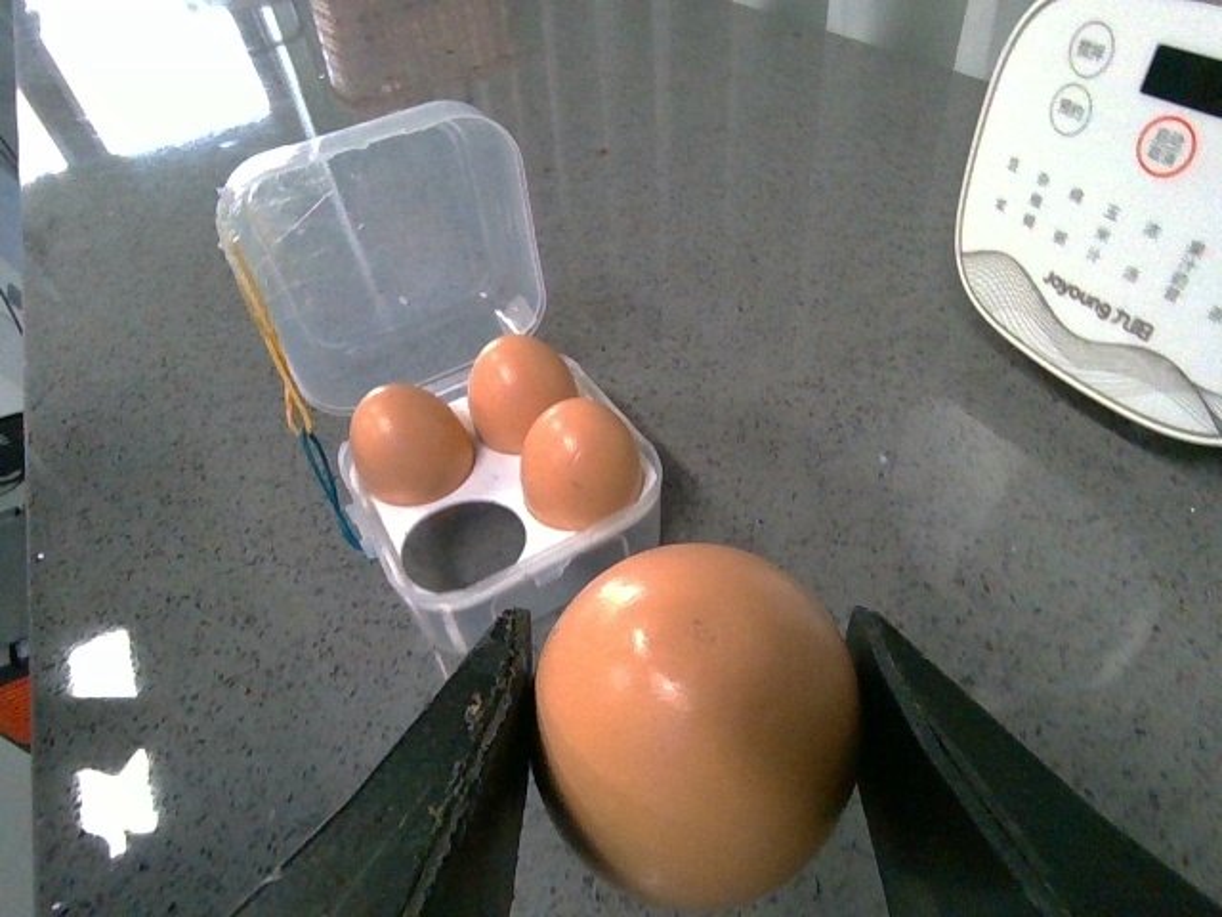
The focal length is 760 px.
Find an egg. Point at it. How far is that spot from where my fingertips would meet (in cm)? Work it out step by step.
Where the fingertips would meet: at (671, 638), depth ≈ 10.0 cm
Egg: at (692, 719), depth ≈ 8.1 cm
Forward = object depth − fingertip depth = 8.1 − 10.0 = -1.9 cm
Right of the fingertips ≈ 0.1 cm
Down from the fingertips ≈ 0.4 cm
Straight-line distance = √(forward² + right² + down²) = √((-1.9)² + 0.1² + 0.4²) = 1.9 cm
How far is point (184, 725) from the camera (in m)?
0.256
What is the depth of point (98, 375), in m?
0.411
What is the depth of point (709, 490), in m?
0.308
